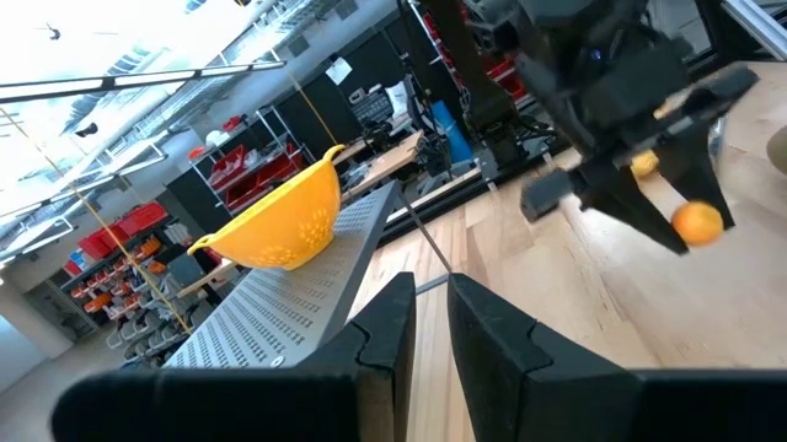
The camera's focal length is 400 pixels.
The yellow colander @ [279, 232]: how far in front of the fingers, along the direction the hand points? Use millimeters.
Roughly 239 mm.

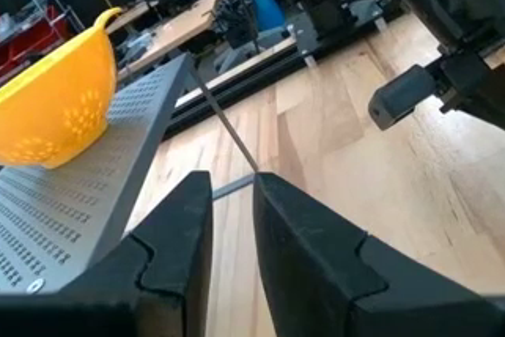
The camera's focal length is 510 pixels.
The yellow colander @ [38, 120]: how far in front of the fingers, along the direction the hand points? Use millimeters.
Roughly 239 mm.

